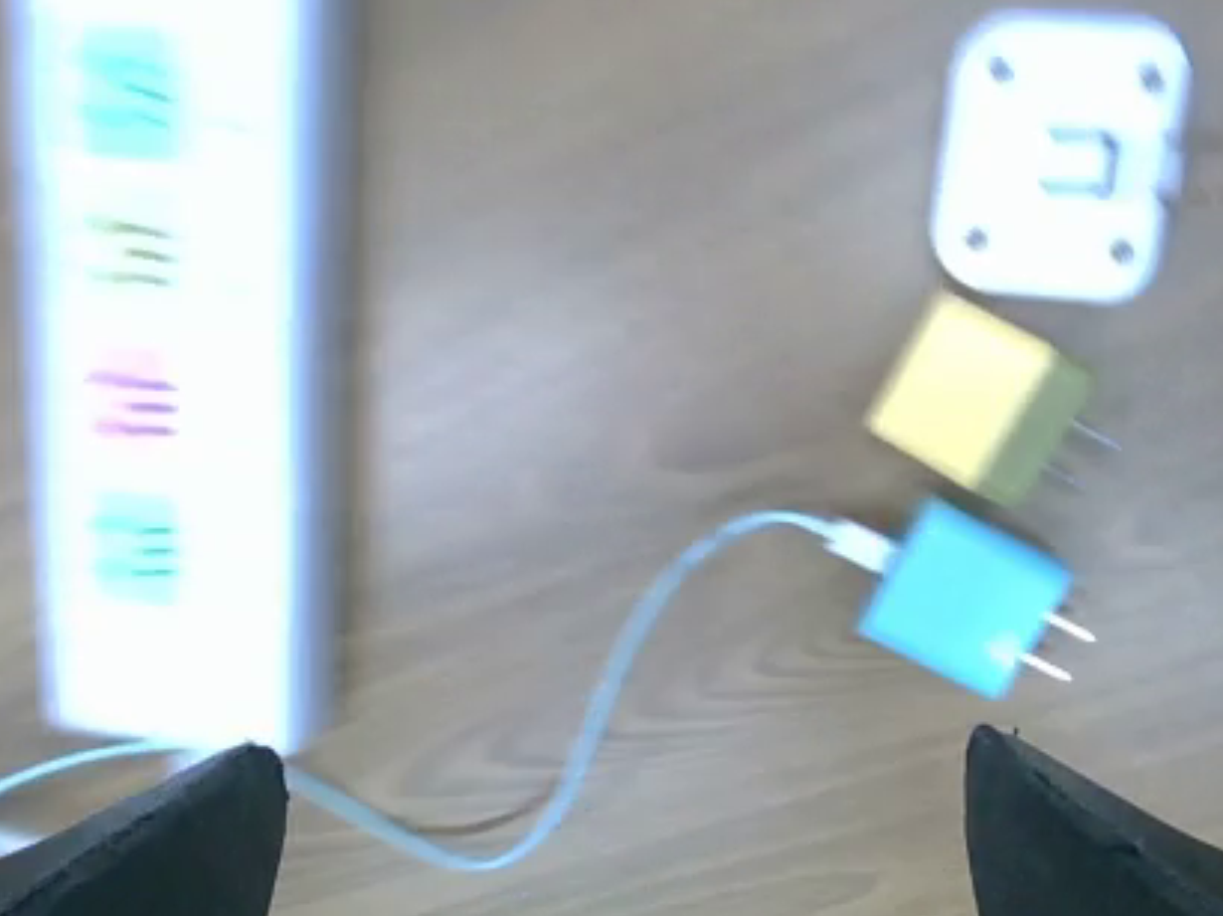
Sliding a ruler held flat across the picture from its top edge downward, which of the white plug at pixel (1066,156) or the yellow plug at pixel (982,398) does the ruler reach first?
the white plug

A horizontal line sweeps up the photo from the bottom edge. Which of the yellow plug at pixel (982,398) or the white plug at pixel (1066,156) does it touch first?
the yellow plug

